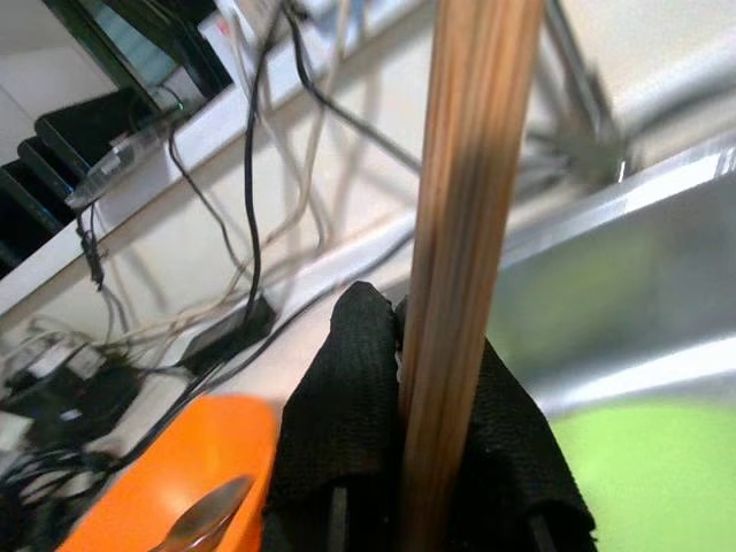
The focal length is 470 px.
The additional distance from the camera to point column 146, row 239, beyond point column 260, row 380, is 9.2 centimeters.
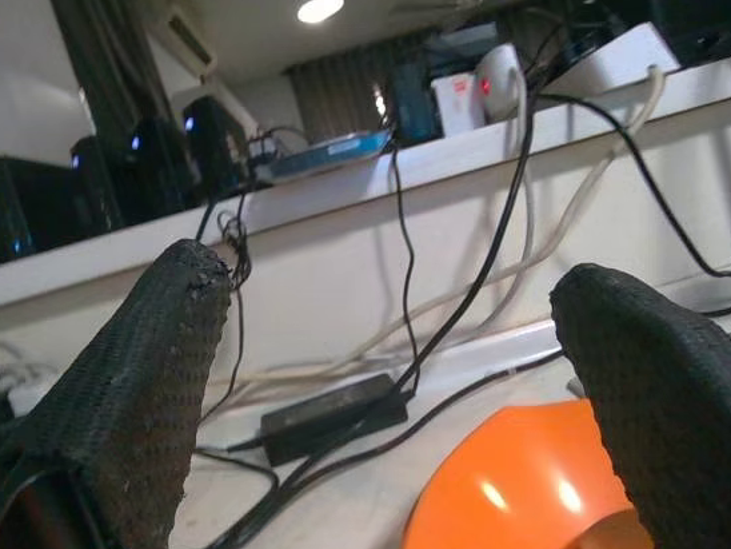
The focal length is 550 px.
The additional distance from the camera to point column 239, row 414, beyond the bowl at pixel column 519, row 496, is 24.5 centimeters.
